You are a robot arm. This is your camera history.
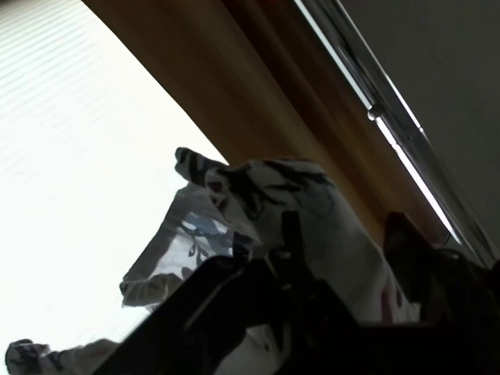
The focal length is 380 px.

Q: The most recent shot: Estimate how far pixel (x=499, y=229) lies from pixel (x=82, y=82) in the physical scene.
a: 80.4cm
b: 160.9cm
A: b
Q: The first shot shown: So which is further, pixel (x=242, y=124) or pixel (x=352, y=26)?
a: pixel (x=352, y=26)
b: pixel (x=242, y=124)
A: b
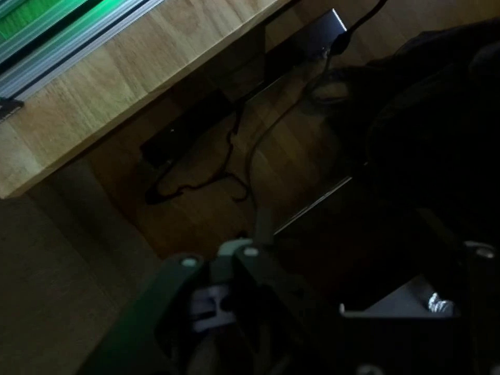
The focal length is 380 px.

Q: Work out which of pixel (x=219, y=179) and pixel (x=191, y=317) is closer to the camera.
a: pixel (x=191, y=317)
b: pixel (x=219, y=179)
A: a
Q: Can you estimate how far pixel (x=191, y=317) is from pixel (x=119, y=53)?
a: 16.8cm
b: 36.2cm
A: b
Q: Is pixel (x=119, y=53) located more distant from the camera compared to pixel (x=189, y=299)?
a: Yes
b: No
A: a
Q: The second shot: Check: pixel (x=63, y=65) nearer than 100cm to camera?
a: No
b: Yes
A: b
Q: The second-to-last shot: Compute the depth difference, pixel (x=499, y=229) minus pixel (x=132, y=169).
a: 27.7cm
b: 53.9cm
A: b
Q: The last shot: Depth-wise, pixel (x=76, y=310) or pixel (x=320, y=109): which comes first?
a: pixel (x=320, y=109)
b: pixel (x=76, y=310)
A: b
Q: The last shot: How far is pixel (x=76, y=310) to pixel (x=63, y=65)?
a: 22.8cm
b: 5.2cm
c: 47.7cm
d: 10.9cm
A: c
